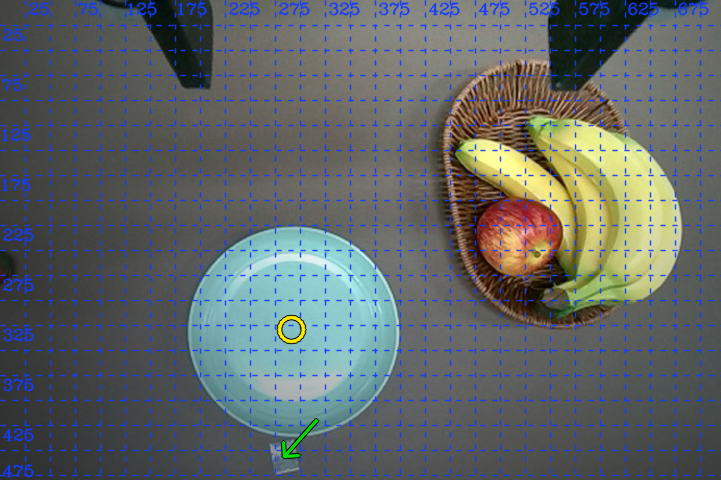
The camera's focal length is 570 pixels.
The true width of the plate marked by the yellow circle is 7.8 inches.
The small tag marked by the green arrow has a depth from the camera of 21.4 inches.
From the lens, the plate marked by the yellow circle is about 21.8 inches away.
